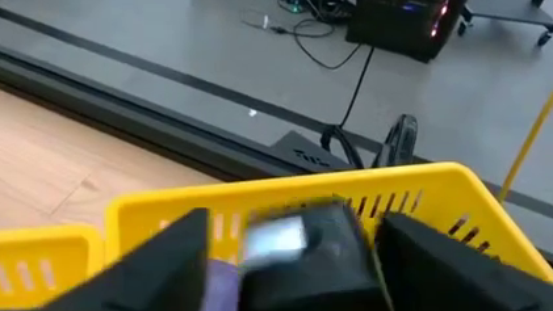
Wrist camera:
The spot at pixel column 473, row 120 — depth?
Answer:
194.3 centimetres
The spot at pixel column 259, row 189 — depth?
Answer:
16.4 centimetres
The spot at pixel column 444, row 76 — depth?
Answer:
219.0 centimetres
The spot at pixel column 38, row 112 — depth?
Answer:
25.1 centimetres
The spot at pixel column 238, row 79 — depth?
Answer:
187.0 centimetres
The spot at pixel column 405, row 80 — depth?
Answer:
209.5 centimetres
